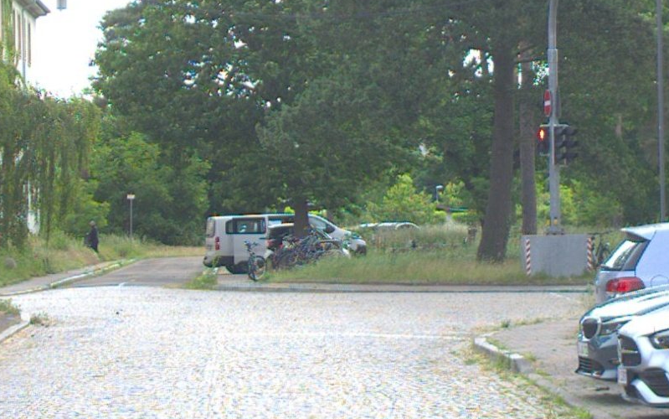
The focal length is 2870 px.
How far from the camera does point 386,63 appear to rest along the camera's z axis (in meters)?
69.0

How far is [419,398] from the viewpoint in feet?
80.7

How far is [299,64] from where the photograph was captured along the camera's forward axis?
263 ft

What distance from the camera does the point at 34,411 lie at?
2329 centimetres

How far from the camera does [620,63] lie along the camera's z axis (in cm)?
6584
